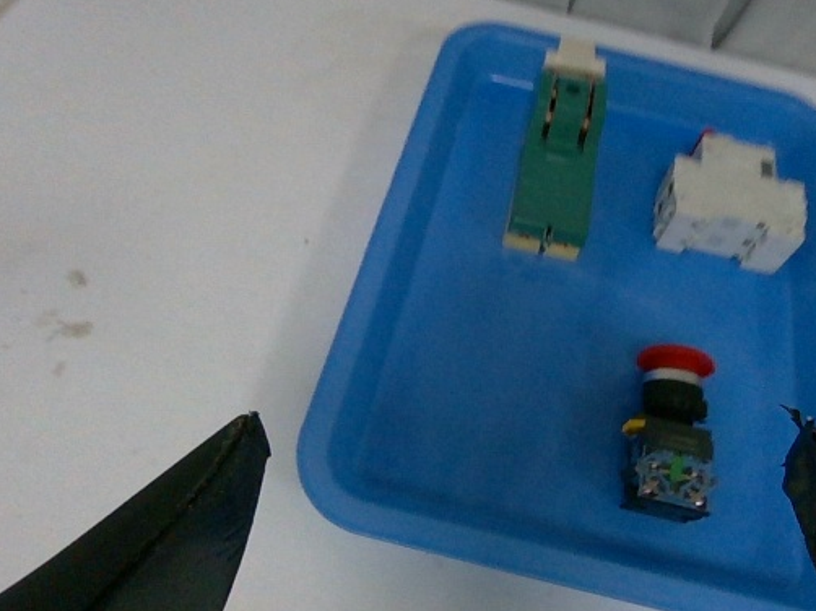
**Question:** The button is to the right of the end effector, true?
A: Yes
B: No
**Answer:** A

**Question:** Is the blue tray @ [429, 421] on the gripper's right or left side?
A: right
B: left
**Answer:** B

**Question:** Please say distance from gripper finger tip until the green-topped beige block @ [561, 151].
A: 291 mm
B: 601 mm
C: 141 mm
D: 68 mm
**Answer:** A

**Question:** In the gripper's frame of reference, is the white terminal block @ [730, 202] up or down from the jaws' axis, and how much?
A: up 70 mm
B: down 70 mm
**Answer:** B

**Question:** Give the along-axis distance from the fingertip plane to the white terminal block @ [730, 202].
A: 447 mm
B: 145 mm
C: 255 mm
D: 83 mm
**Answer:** C

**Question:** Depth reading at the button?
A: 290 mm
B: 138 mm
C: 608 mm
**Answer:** A

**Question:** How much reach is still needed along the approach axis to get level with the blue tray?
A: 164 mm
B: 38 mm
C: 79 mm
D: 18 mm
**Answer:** A

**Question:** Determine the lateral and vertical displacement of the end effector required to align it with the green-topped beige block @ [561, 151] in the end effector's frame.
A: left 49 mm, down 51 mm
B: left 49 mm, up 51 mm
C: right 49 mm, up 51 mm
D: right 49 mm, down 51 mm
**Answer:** D

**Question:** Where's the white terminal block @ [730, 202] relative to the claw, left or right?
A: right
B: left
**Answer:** A

